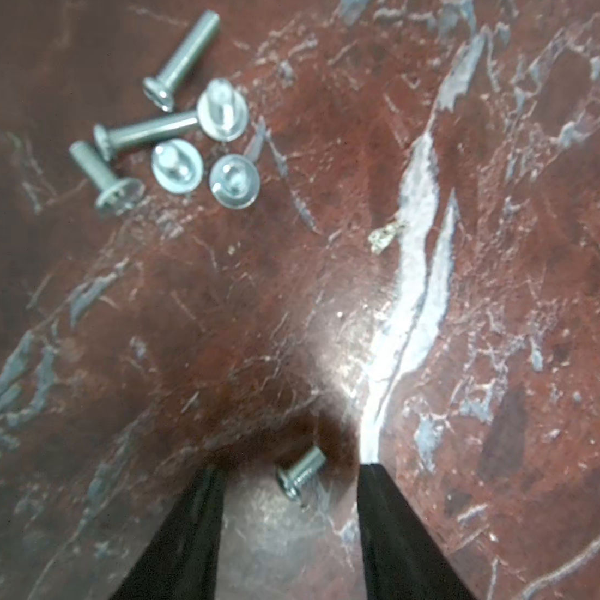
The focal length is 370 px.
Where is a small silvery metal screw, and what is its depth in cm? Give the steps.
Location: (161, 85)
Edges: (153, 103), (206, 10)
Size in pixels = sqrt((206 - 153)^2 + (103 - 10)^2) = 107 px
Actual size ≈ 2.3 cm
Depth = focal length * actual size / size in pixels = 370 * 2.3 / 107 = 8.0 cm
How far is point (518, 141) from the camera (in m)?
0.100
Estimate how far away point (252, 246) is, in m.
0.093
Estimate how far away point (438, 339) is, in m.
0.103
